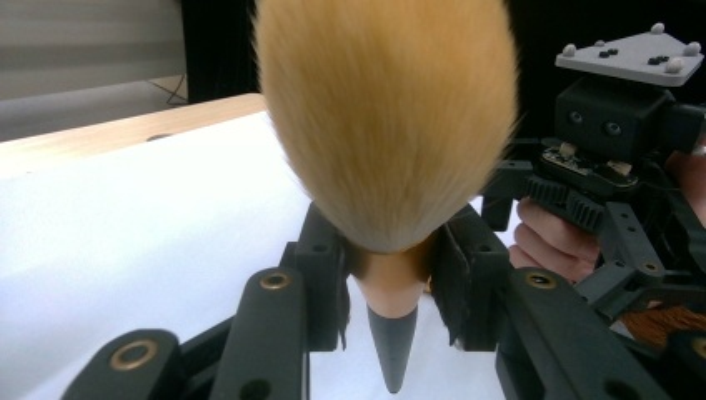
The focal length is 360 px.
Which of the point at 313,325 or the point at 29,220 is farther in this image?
the point at 29,220

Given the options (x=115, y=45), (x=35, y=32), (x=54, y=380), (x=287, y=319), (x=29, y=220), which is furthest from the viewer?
(x=115, y=45)

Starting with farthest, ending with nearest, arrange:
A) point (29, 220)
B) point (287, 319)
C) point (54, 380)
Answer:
point (29, 220)
point (54, 380)
point (287, 319)

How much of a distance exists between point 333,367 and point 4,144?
424mm

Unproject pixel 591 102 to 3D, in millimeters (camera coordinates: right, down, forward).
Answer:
(119, -49, 179)

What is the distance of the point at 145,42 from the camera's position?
4.941 ft

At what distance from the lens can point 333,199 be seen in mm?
68

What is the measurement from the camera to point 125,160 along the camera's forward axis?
378 mm

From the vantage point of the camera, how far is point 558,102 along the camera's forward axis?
7.61 inches

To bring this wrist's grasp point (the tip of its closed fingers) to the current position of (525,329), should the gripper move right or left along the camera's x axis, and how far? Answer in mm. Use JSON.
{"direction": "right", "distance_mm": 19}

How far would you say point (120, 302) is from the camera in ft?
0.812

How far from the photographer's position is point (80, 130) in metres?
0.438

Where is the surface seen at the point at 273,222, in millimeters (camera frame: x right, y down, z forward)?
(-79, 22, 356)

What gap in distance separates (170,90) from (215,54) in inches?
27.96

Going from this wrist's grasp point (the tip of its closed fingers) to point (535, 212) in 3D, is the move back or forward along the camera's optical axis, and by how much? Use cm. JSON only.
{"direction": "forward", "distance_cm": 10.3}

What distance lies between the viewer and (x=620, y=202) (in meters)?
0.177

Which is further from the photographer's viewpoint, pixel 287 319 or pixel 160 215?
pixel 160 215

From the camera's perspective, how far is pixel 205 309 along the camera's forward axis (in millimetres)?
259

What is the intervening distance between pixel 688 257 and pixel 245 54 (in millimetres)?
1501

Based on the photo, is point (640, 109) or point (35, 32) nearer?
point (640, 109)

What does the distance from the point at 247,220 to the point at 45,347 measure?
171 millimetres

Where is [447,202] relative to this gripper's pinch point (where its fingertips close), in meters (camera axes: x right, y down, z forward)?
(0.008, -0.007, -0.045)

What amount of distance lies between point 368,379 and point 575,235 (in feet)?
0.523

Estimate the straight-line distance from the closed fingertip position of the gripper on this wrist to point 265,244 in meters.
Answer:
0.235

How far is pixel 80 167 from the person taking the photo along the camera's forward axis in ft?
1.156

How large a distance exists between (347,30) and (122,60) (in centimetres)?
177.9

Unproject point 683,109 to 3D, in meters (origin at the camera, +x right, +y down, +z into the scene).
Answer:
(0.154, -0.042, 0.167)
